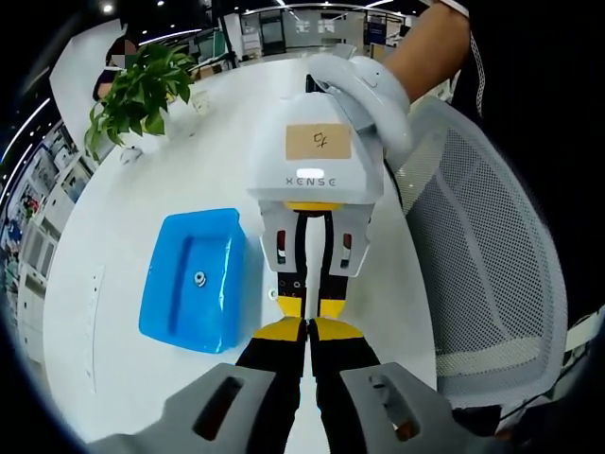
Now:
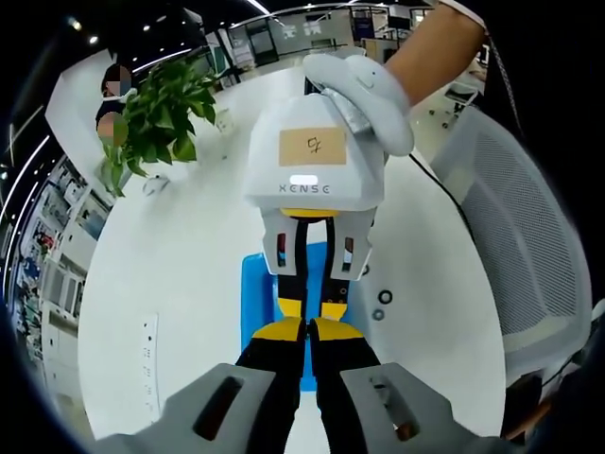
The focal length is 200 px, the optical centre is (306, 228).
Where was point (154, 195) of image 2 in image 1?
[128, 164]
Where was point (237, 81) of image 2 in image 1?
[233, 67]
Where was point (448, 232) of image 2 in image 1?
[381, 223]
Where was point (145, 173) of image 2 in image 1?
[122, 143]
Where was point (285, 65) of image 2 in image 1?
[288, 57]
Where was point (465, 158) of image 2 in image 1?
[420, 150]
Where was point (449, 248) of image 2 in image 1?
[377, 239]
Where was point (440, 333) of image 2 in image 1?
hidden
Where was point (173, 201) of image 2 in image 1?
[141, 171]
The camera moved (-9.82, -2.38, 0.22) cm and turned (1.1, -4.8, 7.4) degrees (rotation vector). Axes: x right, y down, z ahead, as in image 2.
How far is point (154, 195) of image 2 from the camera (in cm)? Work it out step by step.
Same point in image 1: (128, 164)
Lens distortion: too large to triangulate
Depth ≈ 51.3 cm
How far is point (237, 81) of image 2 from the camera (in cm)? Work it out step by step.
Same point in image 1: (233, 67)
Lens distortion: too large to triangulate
Depth ≈ 126.9 cm
